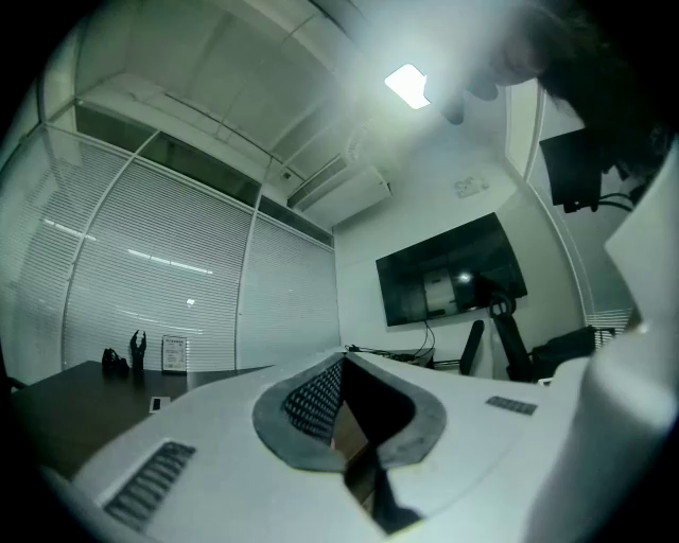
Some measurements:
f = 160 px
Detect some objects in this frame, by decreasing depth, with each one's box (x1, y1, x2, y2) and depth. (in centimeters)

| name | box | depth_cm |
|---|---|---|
| white air conditioner | [299, 167, 390, 228] | 188.2 |
| black wall-mounted television | [377, 213, 527, 327] | 128.8 |

